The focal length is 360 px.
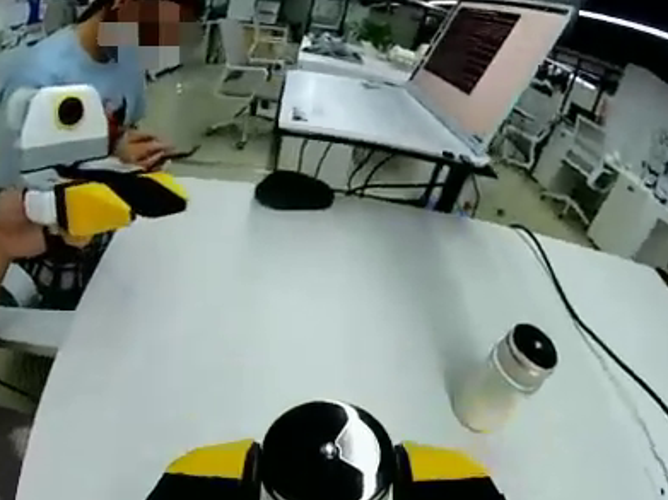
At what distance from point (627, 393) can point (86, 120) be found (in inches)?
25.19

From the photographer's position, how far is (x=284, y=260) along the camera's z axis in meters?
0.369

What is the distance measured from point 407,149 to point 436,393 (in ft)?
0.896

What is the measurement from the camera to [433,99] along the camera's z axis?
1.817ft

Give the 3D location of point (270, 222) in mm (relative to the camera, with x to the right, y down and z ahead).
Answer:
(-74, -32, 417)

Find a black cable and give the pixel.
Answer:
(624, 369)

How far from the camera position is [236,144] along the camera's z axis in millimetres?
2441

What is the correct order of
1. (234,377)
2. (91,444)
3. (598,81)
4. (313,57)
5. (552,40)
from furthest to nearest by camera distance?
1. (598,81)
2. (313,57)
3. (552,40)
4. (234,377)
5. (91,444)

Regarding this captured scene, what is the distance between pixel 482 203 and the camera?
2.634 metres

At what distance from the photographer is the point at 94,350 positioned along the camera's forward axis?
22.8 centimetres

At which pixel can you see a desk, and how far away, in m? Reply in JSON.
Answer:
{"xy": [359, 113], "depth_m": 0.459}

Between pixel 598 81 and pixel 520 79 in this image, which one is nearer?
pixel 520 79

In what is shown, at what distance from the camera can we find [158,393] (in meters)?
0.219

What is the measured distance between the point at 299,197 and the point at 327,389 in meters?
0.264

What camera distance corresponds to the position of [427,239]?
47.3cm

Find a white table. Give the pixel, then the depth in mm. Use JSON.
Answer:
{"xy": [298, 318], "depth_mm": 310}

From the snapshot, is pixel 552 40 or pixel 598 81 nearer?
pixel 552 40

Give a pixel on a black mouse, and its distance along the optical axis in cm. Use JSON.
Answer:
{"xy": [294, 191], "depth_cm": 45.4}

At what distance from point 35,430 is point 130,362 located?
0.097 metres

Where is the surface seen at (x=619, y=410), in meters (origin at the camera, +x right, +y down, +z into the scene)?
(0.341, 0.180, 0.294)

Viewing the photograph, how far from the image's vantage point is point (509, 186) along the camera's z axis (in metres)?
3.234

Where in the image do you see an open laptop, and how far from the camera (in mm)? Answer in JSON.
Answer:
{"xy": [487, 53], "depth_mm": 438}
